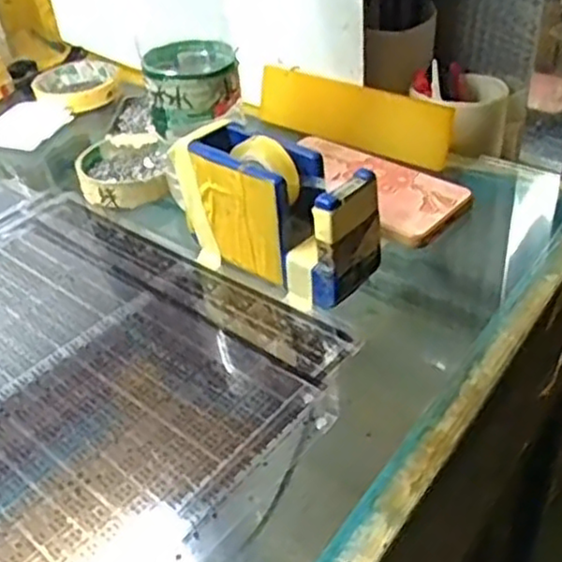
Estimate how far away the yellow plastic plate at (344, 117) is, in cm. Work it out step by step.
Endpoints: (261, 93), (450, 140)
True span ≈ 16.7 cm
Span in the image = √((450 − 261)² + (140 − 93)²) = 195 px
Focal length ≈ 710 px
Depth = focal length × true span ÷ span in the image = 710 × 16.7 ÷ 195 = 60.8 cm
